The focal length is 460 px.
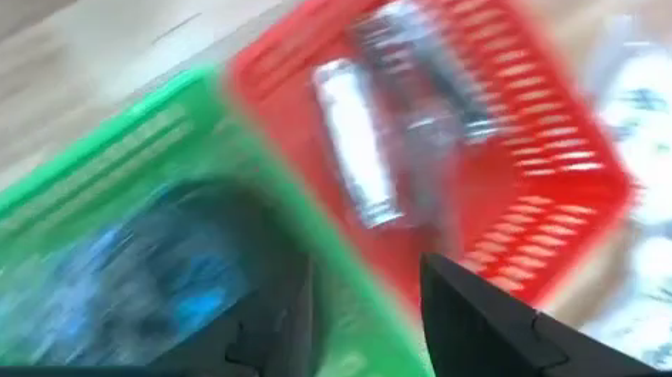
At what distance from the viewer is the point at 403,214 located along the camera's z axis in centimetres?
22.3

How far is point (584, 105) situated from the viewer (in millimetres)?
197

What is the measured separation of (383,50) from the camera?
222 mm

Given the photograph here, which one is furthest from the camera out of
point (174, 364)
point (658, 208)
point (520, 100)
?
point (658, 208)

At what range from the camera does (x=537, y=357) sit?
0.06m

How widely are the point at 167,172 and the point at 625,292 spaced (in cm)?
25.4

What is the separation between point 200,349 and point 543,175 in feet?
0.70

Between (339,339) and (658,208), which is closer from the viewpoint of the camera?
(339,339)

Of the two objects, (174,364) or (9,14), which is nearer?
(174,364)

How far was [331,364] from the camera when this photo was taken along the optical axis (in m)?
0.18

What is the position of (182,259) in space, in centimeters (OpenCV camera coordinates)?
(-5.3, 2.5, 16.0)

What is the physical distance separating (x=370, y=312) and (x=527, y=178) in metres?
0.12

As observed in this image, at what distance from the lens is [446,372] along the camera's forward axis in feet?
0.29

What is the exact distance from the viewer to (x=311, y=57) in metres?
0.21

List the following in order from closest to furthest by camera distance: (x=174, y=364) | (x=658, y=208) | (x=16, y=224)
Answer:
1. (x=174, y=364)
2. (x=16, y=224)
3. (x=658, y=208)

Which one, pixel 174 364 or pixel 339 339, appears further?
pixel 339 339

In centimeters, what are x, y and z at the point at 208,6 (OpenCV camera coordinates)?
(-5.8, -8.3, 21.0)

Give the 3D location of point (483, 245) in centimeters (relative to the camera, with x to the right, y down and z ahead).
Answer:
(7.6, 3.0, 23.9)

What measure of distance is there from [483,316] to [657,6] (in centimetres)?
28.9

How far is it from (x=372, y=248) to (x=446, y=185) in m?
0.05

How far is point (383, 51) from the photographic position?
222 millimetres

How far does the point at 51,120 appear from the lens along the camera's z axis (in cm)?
19.6

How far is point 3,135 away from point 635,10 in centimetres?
33.4
